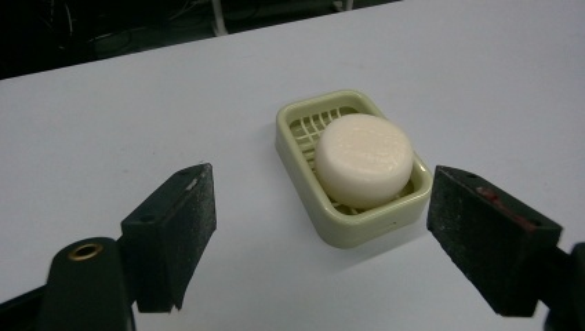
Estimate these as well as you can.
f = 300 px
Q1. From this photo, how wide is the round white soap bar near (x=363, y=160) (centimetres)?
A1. 6.3 centimetres

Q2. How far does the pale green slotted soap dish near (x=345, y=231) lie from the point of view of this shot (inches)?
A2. 7.5 inches

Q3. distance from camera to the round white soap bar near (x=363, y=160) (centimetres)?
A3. 19.0 centimetres

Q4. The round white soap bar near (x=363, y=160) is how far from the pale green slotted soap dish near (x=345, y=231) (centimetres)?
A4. 4.6 centimetres

